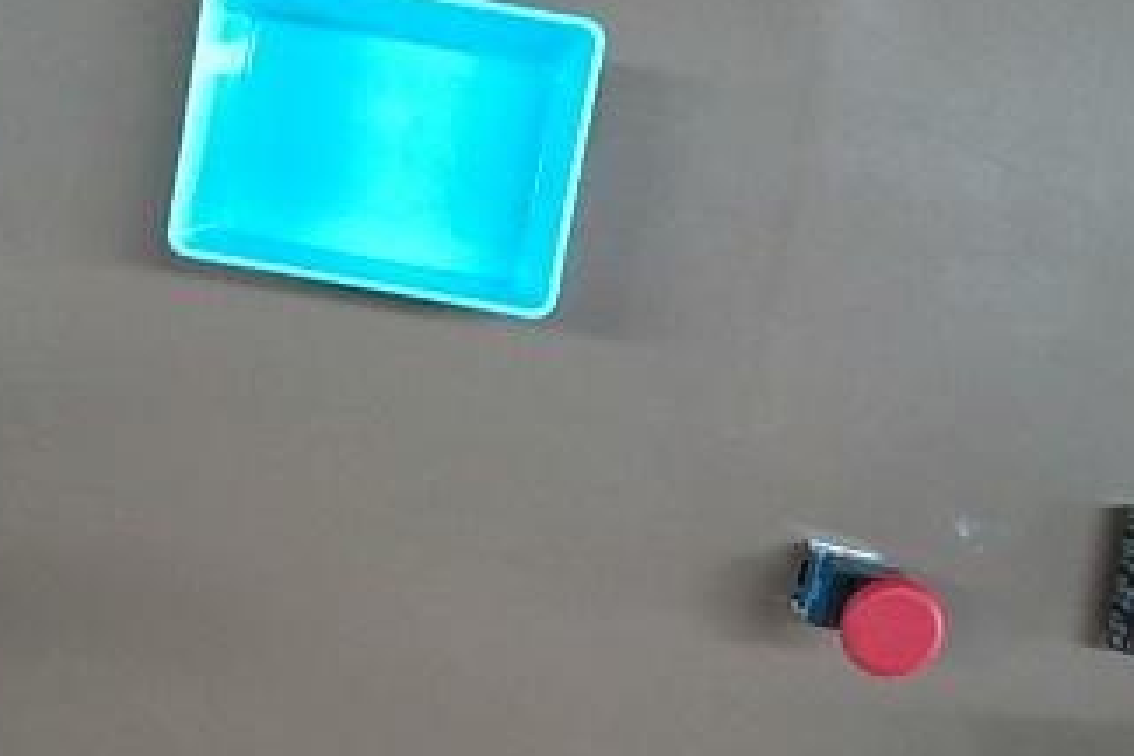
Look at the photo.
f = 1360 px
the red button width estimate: 1.5 inches
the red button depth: 20.0 inches
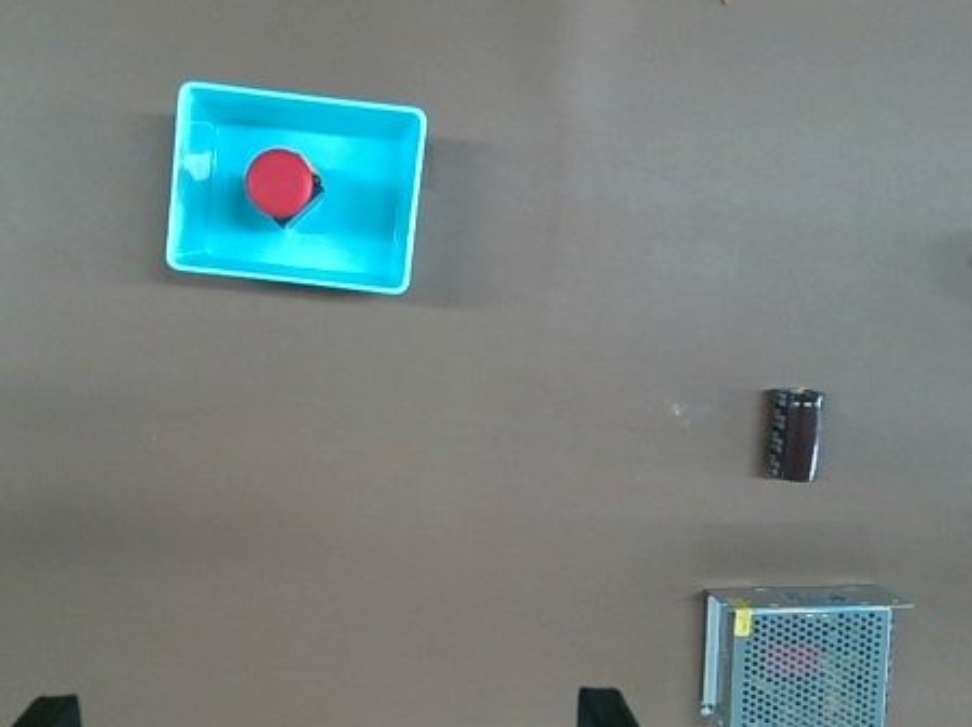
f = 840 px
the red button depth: 18.9 inches
